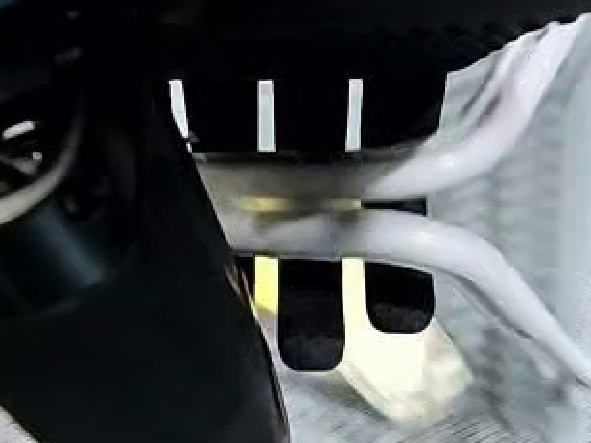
pixel (x=33, y=401) camera range ... 5.7 centimeters
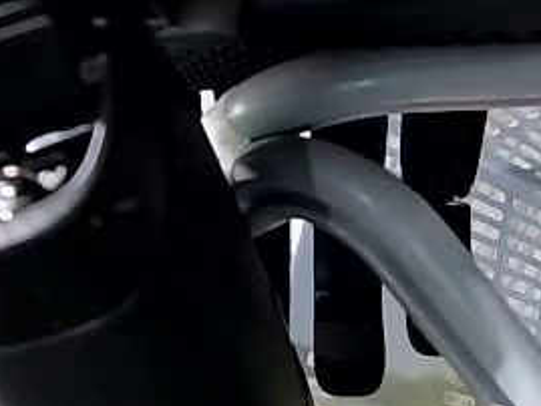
pixel (x=196, y=103) camera range ... 7.2 centimeters
